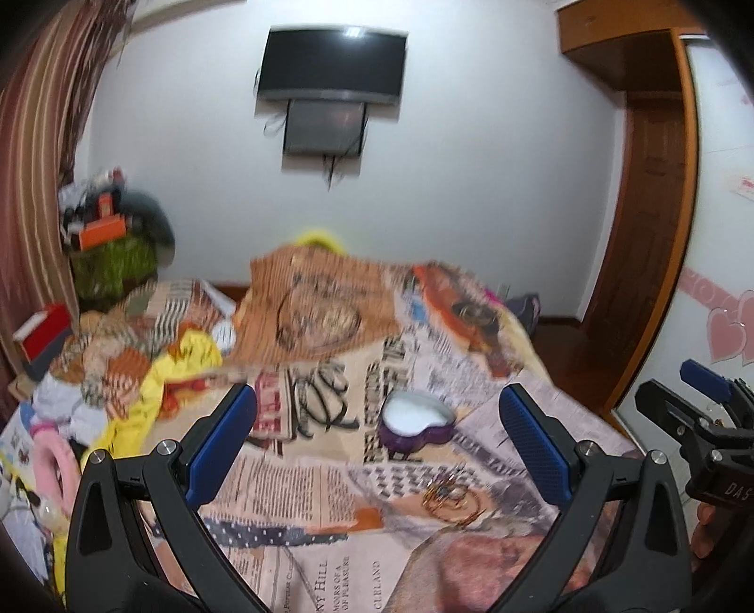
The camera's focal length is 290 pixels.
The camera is 27.9 cm above the bed.
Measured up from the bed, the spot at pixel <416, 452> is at 0.0 cm.
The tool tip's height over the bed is 19.8 cm.
